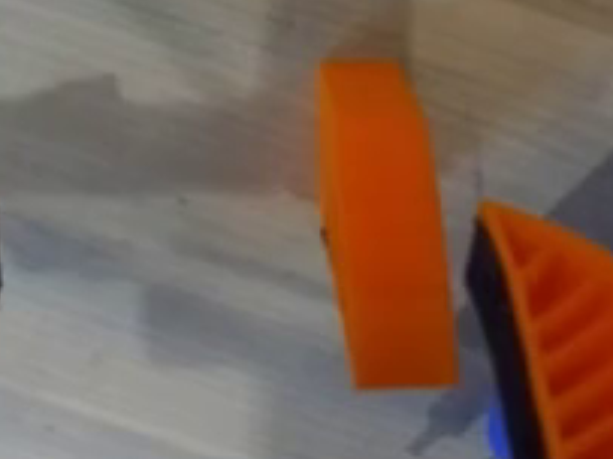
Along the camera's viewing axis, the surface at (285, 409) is 0.31 meters out.
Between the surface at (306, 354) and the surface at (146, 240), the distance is 0.05 meters.
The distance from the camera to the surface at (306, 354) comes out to 0.30 meters.
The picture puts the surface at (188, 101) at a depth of 0.28 meters.
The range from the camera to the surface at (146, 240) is 0.29 meters.
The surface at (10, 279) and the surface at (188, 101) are 0.07 meters apart.
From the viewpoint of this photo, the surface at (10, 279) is 0.29 meters away.
